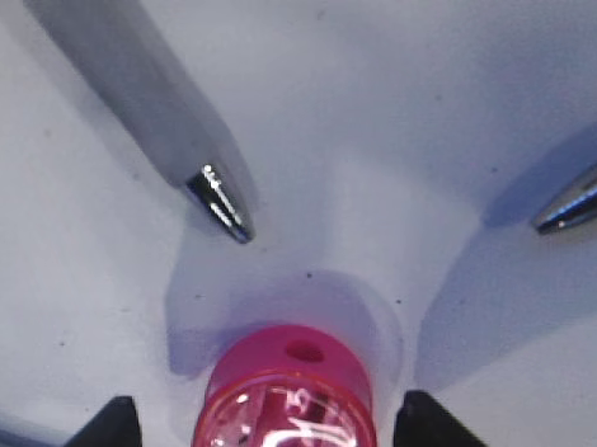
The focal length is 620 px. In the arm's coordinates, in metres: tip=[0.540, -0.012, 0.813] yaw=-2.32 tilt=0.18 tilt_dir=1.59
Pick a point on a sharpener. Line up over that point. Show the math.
Sharpener: pixel (286, 438)
Where the gripper would land: (262, 410)
Gap right in the image: about 0.004 m
Gap up in the image: about -0.004 m
Image right, in the arm's axes = (cos(yaw), sin(yaw)) = (cos(-2.32), sin(-2.32)) = (-0.681, -0.732)
Image up, in the arm's axes = (-sin(yaw), cos(yaw)) = (0.732, -0.681)
Move = gap right * image right + gap up * image up = 0.004 * (-0.681, -0.732) + (-0.004) * (0.732, -0.681) = (-0.006, 0.000) m
Target = tip + move = (0.540, -0.012) + (-0.006, 0.000) = (0.534, -0.012) m
Distance to move = sqrt((-0.006)^2 + 0.000^2) = 0.006 m
Lined up before moving (within 0.02 m)? 0.006 < 0.02, so yes
